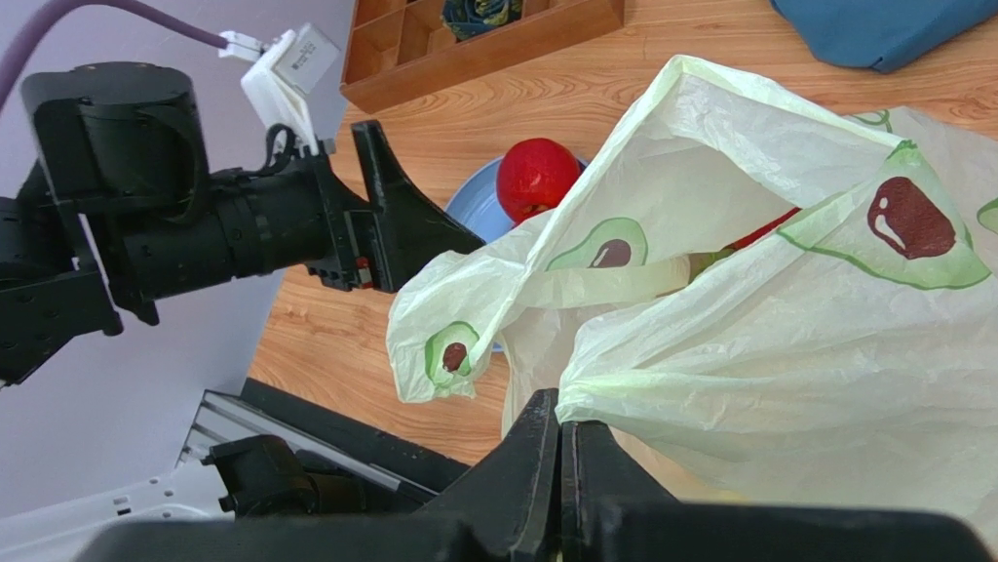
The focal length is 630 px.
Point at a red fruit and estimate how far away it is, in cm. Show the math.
Pixel: (540, 167)
Opposite edges: (497, 194), (574, 156)
Size in pixels = √((574 − 497)² + (194 − 156)²) = 86 px
Physical size ≈ 7.4 cm
Distance = focal length × physical size ÷ size in pixels = 630 × 7.4 ÷ 86 = 54.2 cm
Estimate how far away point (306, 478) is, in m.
0.53
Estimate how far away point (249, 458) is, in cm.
50.7
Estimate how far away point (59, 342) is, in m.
0.31
